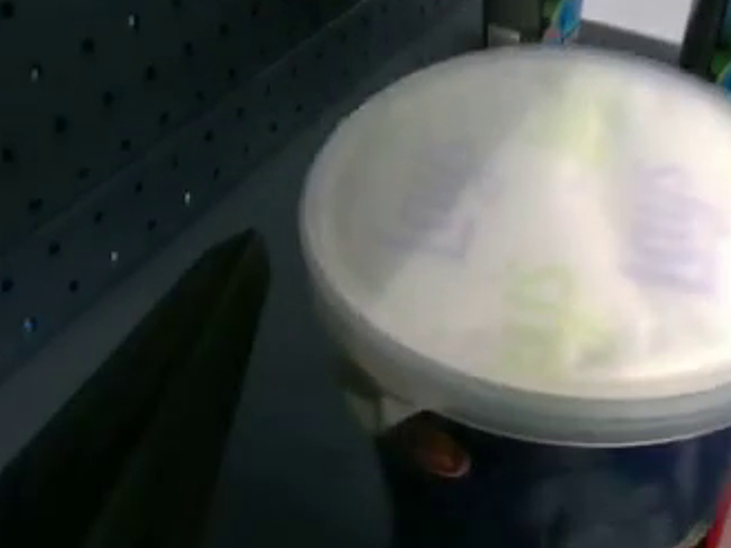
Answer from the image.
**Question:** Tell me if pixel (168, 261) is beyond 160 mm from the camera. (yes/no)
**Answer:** Yes.

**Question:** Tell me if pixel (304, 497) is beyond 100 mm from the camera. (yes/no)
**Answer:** Yes.

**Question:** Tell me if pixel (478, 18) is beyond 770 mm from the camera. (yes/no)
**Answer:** No.

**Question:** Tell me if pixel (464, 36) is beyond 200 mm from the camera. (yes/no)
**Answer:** Yes.

